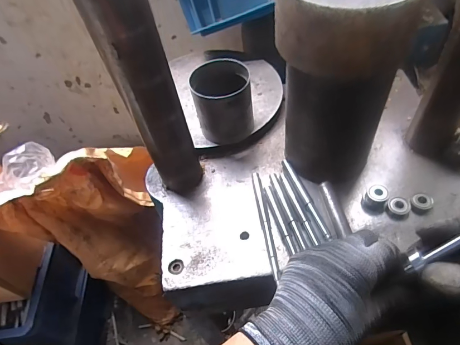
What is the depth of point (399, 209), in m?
0.457
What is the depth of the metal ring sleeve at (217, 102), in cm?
50.1
